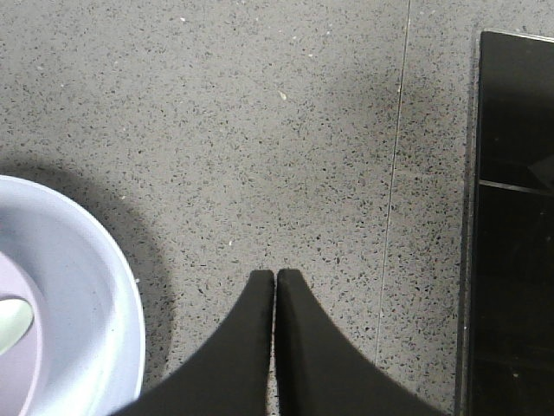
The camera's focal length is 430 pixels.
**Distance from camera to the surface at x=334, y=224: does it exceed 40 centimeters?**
no

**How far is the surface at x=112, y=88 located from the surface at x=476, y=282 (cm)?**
30.3

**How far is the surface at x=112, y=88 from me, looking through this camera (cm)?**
33.3

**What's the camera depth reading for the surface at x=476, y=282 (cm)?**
29.8

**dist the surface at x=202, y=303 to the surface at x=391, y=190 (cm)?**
15.8

